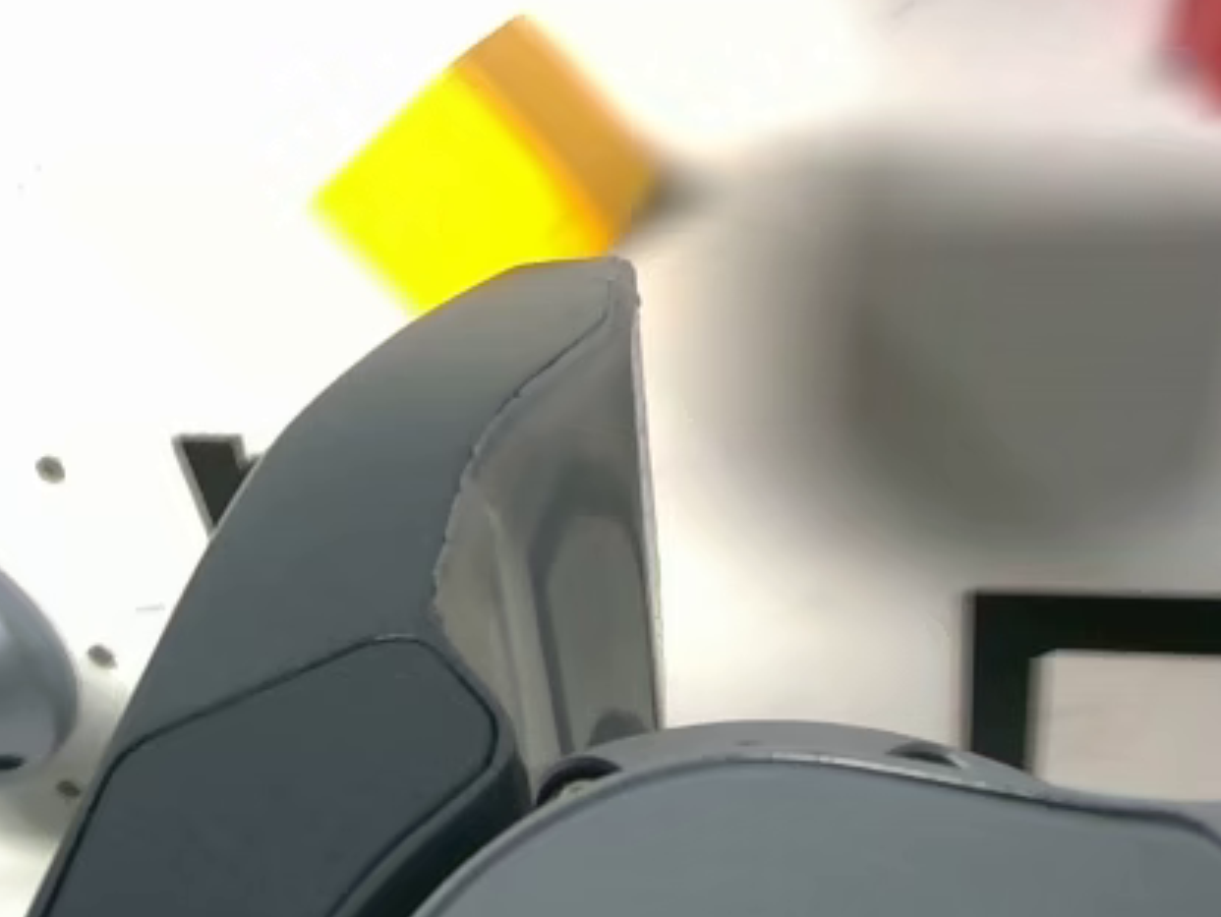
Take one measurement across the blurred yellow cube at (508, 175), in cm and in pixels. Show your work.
True size ≈ 5.5 cm
Endpoints: (390, 286), (597, 93)
Size in the image = √((597 − 390)² + (286 − 93)²) = 283 px
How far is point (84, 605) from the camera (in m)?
0.327
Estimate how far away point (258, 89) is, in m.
0.237
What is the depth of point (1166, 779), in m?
0.278
